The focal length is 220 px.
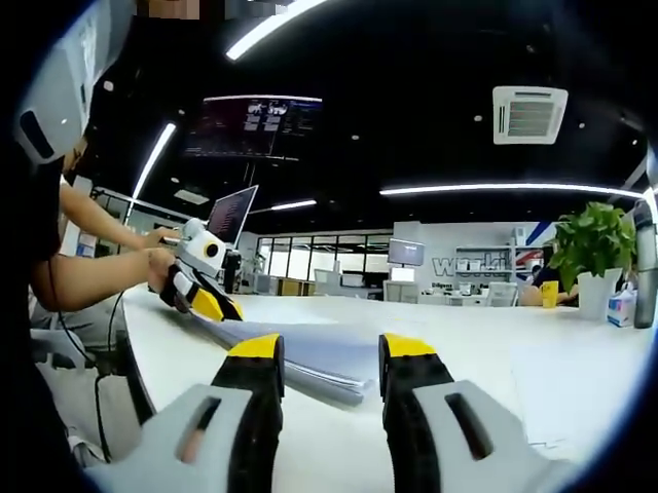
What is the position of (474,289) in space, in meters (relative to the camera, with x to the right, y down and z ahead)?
(3.338, 1.060, 4.121)

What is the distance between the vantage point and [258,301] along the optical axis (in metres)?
0.652

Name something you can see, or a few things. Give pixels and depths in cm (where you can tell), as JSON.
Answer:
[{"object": "laptop", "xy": [232, 215], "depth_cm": 73.4}, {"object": "white table", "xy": [483, 348], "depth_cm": 24.4}, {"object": "loose white sheet", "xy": [576, 395]}, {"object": "potted plant", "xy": [590, 241]}]

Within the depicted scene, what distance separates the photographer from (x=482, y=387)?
0.128 metres

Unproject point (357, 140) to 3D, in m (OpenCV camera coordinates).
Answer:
(0.363, -1.372, 2.634)

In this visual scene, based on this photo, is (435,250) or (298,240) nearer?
(435,250)

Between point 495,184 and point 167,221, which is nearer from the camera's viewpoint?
point 495,184

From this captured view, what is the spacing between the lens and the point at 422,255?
3104 mm

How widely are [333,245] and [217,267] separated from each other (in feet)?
17.609

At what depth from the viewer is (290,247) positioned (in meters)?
5.777

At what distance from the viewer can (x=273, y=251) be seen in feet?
19.017

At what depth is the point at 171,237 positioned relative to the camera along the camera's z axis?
474 mm

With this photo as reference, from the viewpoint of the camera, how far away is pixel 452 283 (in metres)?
4.474

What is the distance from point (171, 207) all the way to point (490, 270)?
873.6cm

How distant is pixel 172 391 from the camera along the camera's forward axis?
0.299 ft

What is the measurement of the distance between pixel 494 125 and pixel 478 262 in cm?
347.8

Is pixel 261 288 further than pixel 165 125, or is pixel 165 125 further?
pixel 261 288

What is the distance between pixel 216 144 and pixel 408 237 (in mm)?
5153
